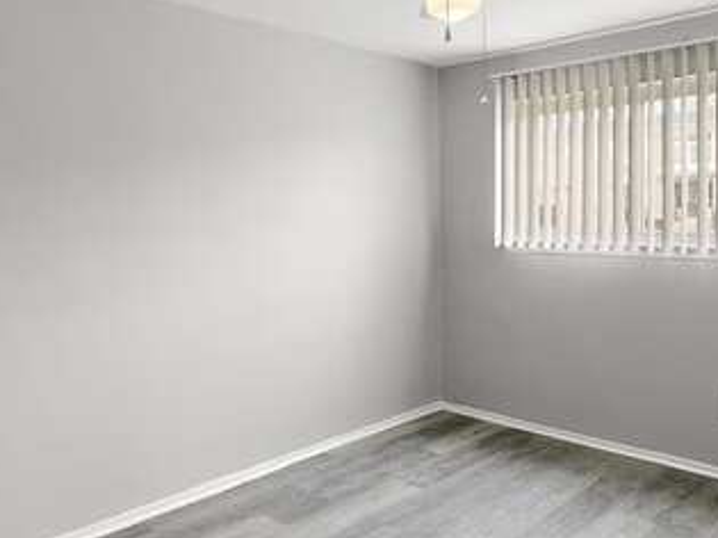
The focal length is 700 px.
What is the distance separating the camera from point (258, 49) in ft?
11.2

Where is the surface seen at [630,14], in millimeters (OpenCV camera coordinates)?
(1309, -1254, 3561)

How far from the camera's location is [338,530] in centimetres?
302

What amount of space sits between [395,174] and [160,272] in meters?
1.80

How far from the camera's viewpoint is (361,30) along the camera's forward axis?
3630 mm

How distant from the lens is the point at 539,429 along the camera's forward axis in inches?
171

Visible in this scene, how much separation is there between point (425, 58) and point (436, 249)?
1.22 meters

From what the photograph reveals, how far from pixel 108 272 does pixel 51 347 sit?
1.23ft

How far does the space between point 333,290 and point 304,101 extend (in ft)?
3.47

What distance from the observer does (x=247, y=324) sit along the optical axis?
345cm

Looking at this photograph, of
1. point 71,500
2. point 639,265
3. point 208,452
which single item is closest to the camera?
point 71,500

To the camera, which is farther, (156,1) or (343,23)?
(343,23)

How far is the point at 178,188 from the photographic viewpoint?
307 cm

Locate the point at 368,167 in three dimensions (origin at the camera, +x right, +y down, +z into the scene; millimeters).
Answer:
(40, -601, 4131)

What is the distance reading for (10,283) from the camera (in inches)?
98.3

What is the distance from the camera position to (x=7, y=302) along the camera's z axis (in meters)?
2.50

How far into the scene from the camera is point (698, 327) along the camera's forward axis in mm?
3742

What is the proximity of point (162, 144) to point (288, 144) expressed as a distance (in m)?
0.80

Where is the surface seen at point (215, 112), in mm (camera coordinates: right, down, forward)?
(-681, -737, 3211)

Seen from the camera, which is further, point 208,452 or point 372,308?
point 372,308

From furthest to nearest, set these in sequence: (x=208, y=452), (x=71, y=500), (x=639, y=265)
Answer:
(x=639, y=265)
(x=208, y=452)
(x=71, y=500)

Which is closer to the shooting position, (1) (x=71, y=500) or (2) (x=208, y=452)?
(1) (x=71, y=500)

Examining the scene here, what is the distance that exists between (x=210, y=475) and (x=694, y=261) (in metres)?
2.58
